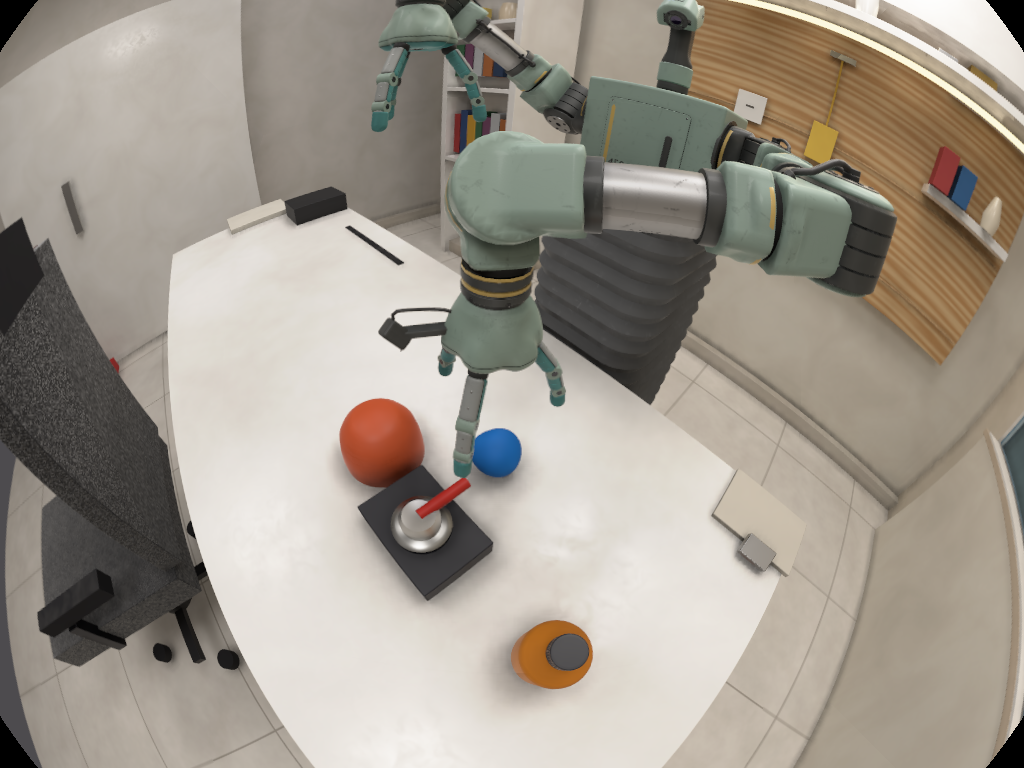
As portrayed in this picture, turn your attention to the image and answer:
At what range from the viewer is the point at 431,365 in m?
0.679

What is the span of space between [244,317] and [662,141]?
3.261 feet

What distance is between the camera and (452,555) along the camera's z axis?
0.407 m

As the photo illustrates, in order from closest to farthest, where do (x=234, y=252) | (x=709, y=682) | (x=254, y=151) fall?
(x=709, y=682) → (x=234, y=252) → (x=254, y=151)

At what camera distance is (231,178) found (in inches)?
63.61

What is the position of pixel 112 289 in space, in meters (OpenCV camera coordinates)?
(-2.592, -0.613, 1.303)

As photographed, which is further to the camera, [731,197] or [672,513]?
[672,513]

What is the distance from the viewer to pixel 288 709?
0.257 metres

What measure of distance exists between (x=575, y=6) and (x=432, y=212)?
7.358ft

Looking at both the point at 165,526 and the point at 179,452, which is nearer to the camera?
the point at 179,452

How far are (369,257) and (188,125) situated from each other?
192.2 centimetres

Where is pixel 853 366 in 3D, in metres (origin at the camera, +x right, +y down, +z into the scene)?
(1.755, -0.090, 1.312)

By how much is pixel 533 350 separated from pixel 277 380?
563 mm

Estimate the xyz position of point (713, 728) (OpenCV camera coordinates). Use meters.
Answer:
(0.669, 1.144, 0.700)

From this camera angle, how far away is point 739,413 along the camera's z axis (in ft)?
5.622

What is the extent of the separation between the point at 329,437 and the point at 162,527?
1.680 ft

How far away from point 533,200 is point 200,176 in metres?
2.595

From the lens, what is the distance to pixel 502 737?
0.279 meters

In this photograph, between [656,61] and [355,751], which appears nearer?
[355,751]

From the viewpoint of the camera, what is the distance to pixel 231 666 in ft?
2.203

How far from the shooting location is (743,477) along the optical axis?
1.773 ft

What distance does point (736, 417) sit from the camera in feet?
5.550

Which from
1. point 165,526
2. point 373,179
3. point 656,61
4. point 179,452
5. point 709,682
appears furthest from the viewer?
point 373,179
